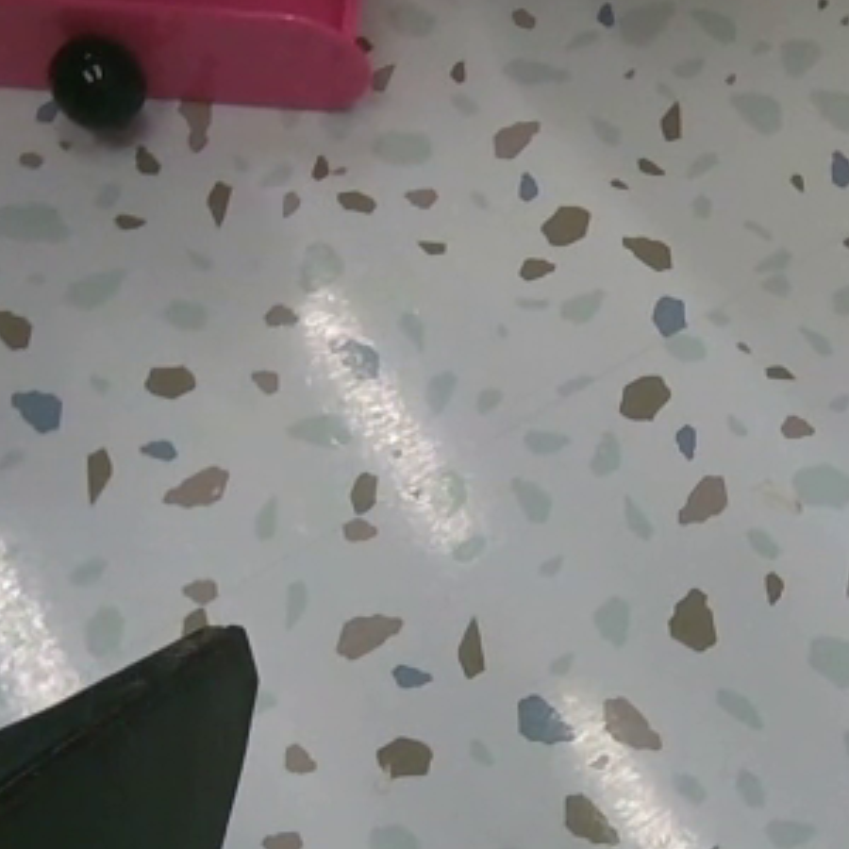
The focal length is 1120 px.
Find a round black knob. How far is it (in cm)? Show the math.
Location: (94, 77)
Edges: (67, 115), (131, 51)
Size in pixels = √((131 − 67)² + (115 − 51)²) = 91 px
Physical size ≈ 3.0 cm
Distance = focal length × physical size ÷ size in pixels = 1120 × 3.0 ÷ 91 = 36.9 cm
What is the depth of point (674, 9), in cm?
42.9
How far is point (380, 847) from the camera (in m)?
0.321
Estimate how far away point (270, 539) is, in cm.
34.9
